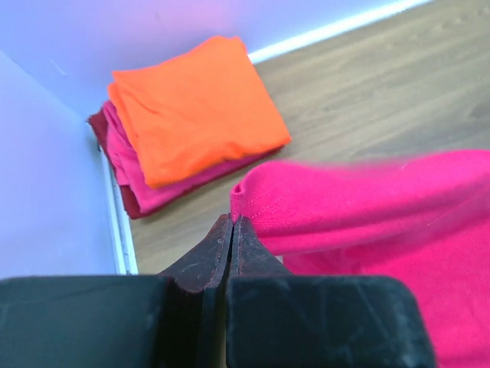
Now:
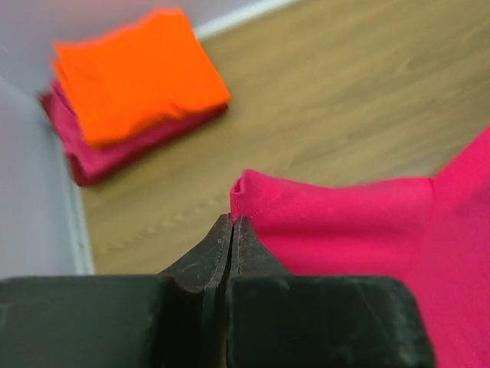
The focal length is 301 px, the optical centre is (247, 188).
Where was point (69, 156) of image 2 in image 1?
[121, 185]
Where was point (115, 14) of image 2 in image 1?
[173, 39]
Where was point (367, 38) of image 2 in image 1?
[429, 78]
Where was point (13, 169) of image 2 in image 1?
[68, 197]
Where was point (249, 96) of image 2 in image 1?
[304, 132]
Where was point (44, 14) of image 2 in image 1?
[105, 40]
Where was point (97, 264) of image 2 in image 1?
hidden
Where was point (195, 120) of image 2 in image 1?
[251, 158]
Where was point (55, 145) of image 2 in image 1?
[102, 165]
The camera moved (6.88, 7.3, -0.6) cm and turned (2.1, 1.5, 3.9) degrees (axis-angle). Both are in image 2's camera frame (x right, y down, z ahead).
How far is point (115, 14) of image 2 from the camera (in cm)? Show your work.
Match in image 1: (173, 39)
Lens distortion: small
Without the rotation = (173, 39) rotated by (-2.1, -1.5, -3.9) degrees = (156, 57)
Shift in y = 57 - 14 = 43 px
Pixels from centre = 57 - 188 = -131 px
Depth = (focal length * move down - pixels from centre * move ahead) / shift = (301 * 7.3 - (-131) * (-0.6)) / 43 = (2197.3 - 78.6) / 43 = 2118.7 / 43 = 49.3 cm
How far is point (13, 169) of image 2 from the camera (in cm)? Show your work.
Match in image 1: (68, 197)
Lens distortion: small
Without the rotation = (68, 197) rotated by (-2.1, -1.5, -3.9) degrees = (58, 221)
Shift in y = 221 - 169 = 52 px
Pixels from centre = 221 - 188 = 33 px
Depth = (focal length * move down - pixels from centre * move ahead) / shift = (301 * 7.3 - 33 * (-0.6)) / 52 = (2197.3 - (-19.8)) / 52 = 2217.1 / 52 = 42.6 cm
